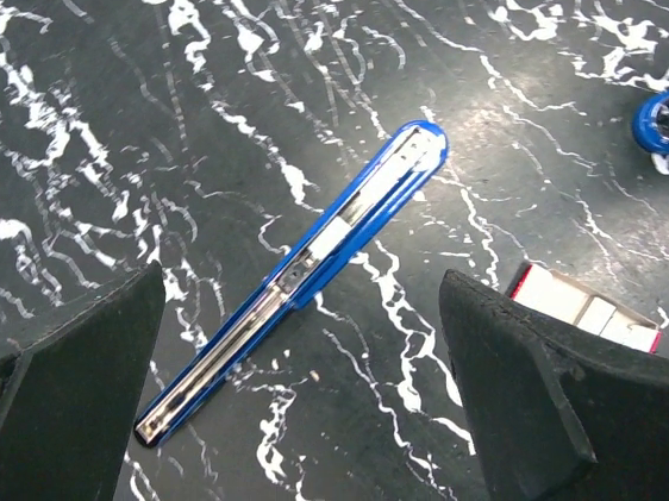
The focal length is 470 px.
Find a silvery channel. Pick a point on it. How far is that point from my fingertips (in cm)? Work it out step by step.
Where the fingertips would meet: pixel (298, 277), depth ≈ 14.9 cm
Silvery channel: pixel (313, 258), depth ≈ 29.5 cm
Ahead = object depth - fingertip depth = 29.5 - 14.9 = 14.6 cm
Right of the fingertips ≈ 0.8 cm
Down from the fingertips ≈ 0.7 cm
Straight-line distance = √(ahead² + right² + down²) = √(14.6² + 0.8² + 0.7²) = 14.6 cm
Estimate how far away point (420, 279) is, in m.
0.306
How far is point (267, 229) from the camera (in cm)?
33.0
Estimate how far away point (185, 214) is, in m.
0.343
